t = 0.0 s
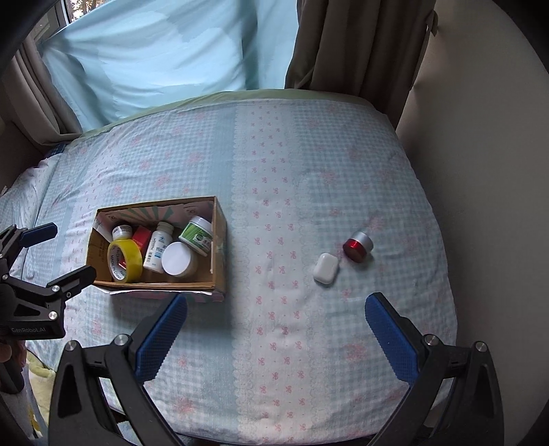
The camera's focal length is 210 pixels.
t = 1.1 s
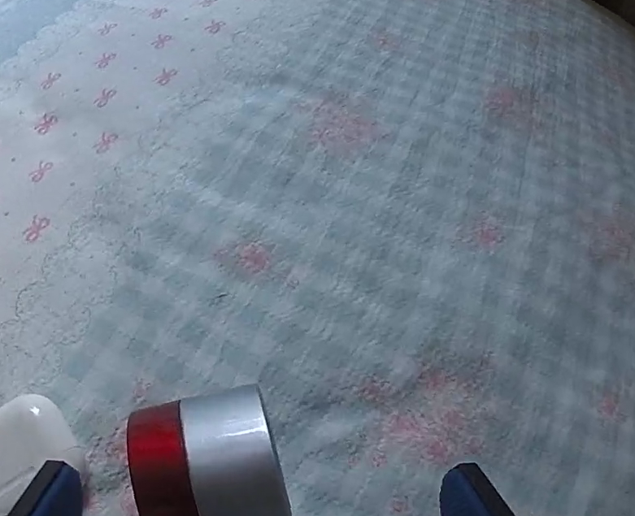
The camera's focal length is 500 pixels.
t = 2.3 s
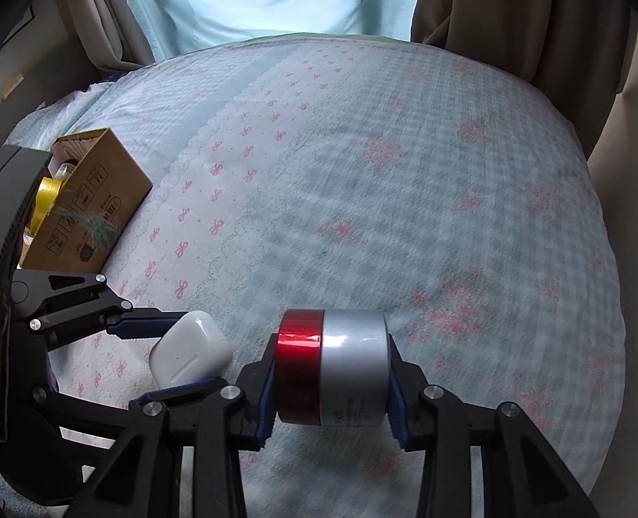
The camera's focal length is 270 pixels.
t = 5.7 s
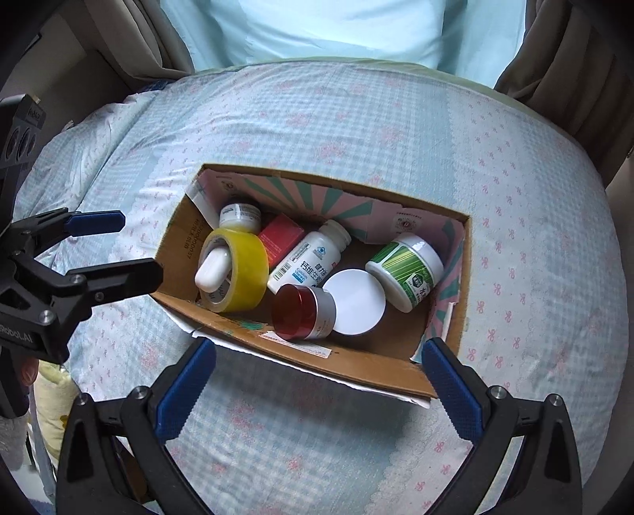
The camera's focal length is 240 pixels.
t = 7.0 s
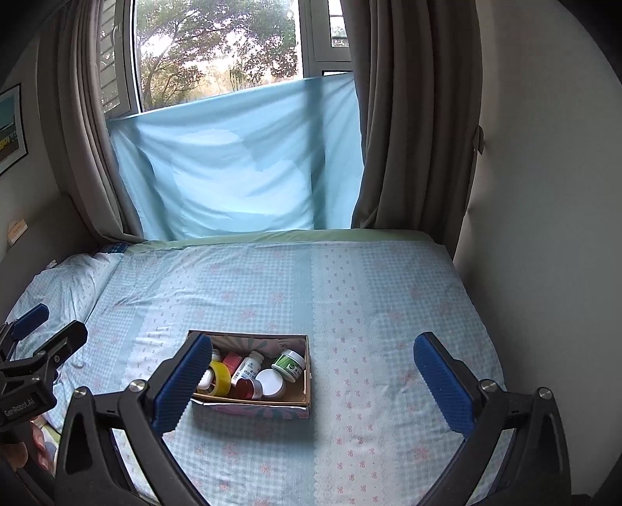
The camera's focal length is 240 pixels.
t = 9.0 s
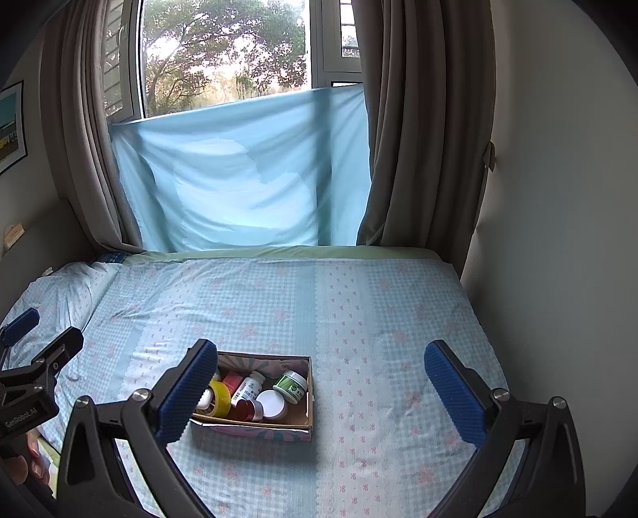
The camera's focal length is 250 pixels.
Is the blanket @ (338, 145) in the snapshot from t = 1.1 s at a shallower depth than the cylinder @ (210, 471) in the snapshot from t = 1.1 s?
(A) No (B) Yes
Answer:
A
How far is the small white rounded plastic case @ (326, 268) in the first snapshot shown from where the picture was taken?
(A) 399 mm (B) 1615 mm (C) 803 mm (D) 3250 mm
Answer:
A
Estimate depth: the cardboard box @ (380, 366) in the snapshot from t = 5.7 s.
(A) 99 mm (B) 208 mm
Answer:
B
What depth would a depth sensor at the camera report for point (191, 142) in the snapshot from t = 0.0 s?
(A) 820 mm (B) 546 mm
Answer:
B
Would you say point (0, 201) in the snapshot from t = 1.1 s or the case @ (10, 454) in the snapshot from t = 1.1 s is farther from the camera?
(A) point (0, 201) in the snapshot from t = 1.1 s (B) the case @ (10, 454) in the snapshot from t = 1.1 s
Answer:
A
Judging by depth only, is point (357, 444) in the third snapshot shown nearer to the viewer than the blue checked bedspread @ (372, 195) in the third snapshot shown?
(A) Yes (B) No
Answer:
A
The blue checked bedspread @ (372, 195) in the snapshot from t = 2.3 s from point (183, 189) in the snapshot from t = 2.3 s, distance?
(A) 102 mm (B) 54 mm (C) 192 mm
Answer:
C
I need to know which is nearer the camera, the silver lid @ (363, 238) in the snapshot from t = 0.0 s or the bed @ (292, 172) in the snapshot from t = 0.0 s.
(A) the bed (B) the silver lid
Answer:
B
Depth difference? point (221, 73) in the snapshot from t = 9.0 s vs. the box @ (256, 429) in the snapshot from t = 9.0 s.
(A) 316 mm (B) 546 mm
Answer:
A
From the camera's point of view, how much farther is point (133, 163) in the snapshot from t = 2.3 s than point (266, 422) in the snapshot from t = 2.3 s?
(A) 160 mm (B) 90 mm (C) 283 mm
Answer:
A
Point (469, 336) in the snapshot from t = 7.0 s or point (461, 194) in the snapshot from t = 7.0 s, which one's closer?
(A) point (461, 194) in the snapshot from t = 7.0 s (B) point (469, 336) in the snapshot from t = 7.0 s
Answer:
B
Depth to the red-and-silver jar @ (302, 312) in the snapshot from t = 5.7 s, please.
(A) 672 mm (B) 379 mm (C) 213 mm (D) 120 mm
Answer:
C
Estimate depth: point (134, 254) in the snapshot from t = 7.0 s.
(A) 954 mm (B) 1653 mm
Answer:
A
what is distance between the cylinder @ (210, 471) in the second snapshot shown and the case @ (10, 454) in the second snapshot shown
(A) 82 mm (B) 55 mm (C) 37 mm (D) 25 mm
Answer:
A
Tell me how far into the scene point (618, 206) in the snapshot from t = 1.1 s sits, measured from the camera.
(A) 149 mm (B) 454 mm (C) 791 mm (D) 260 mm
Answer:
D
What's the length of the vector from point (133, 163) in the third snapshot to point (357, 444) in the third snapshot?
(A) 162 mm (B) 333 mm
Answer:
B
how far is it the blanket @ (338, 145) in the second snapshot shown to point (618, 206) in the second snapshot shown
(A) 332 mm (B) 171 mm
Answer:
B
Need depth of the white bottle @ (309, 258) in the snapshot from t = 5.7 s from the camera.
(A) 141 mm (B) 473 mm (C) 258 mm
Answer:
C
